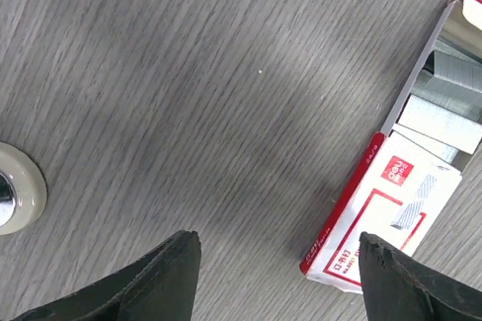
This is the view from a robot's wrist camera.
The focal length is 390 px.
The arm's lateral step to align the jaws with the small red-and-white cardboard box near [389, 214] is 2 inches to the right.
